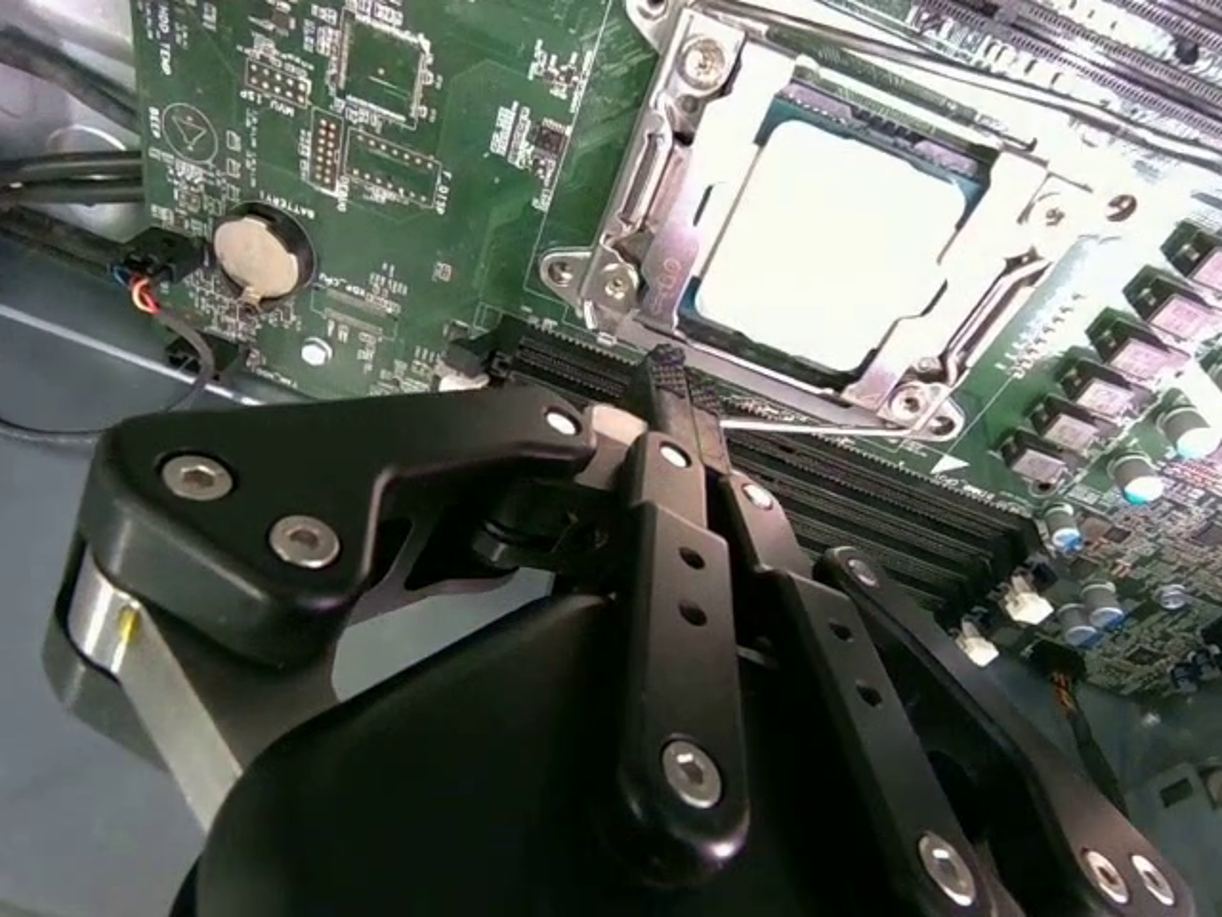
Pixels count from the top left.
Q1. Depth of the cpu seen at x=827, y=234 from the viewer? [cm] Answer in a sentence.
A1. From the lens, the cpu seen at x=827, y=234 is about 14.4 centimetres away.

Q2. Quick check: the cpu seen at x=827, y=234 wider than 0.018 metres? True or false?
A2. True.

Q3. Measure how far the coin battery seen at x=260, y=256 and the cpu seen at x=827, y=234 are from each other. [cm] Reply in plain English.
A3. Straight-line distance, the coin battery seen at x=260, y=256 to the cpu seen at x=827, y=234: 12.3 centimetres.

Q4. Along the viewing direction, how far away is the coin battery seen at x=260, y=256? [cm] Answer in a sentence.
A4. The coin battery seen at x=260, y=256 has a depth from the camera of 17.1 centimetres.

